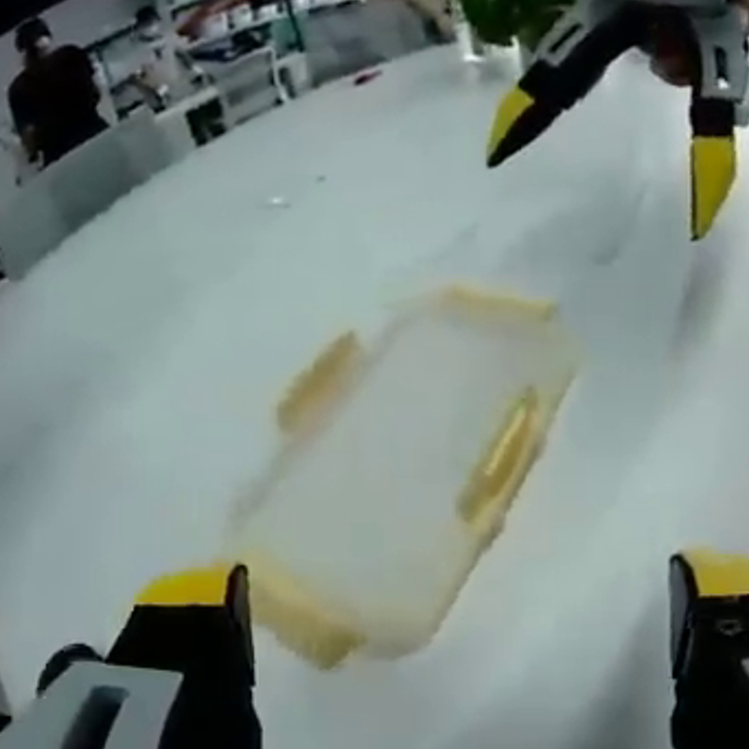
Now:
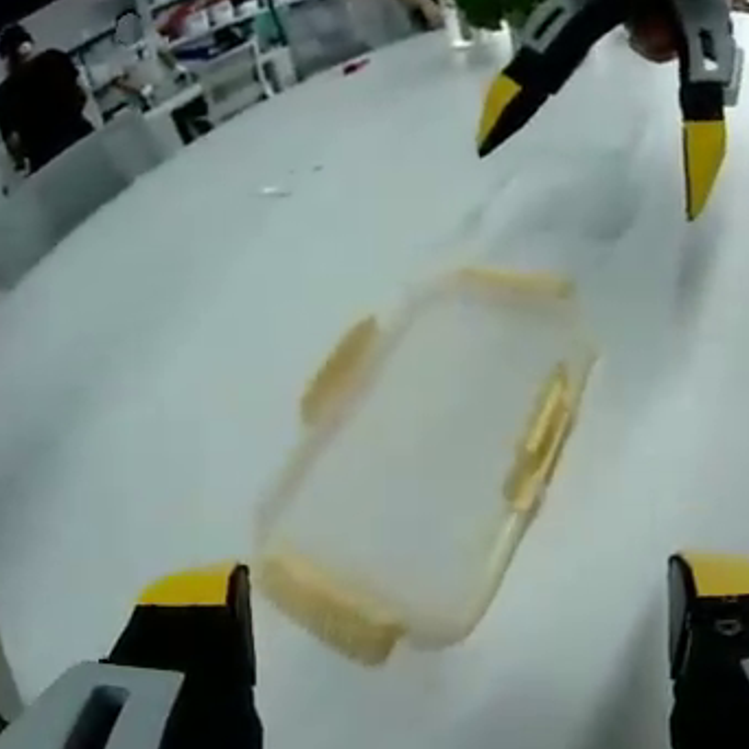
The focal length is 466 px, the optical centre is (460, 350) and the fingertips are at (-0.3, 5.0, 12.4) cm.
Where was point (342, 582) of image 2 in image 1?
[306, 589]
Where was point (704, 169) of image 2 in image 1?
[711, 190]
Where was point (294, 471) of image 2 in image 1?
[268, 477]
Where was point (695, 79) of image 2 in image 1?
[707, 96]
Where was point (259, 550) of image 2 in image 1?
[229, 553]
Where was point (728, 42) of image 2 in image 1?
[742, 61]
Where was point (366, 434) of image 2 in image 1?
[340, 446]
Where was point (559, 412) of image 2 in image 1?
[523, 437]
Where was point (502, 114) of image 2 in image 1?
[513, 127]
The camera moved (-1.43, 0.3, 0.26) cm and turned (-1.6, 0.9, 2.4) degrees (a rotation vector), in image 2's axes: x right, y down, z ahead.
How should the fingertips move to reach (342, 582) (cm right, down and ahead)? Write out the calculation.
Match in image 1: (306, 589)
Lens distortion: too large to triangulate
Depth ≈ 16.4 cm
Right of the camera ≈ -4.7 cm
Down from the camera ≈ 9.2 cm
From the fingertips = (right, down, depth) − fingertips = (-4.7, 9.2, 16.4) − (-0.3, 5.0, 12.4) = (-4.4, 4.2, 4.0) cm
Is that point where the fingertips would close? no
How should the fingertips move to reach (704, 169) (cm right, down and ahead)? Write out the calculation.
Match in image 1: (711, 190)
Lens distortion: too large to triangulate
Depth ≈ 18.3 cm
Right of the camera ≈ 11.3 cm
Down from the camera ≈ -8.4 cm
From the fingertips = (right, down, depth) − fingertips = (11.3, -8.4, 18.3) − (-0.3, 5.0, 12.4) = (11.6, -13.4, 5.9) cm
Is that point where the fingertips would close? no
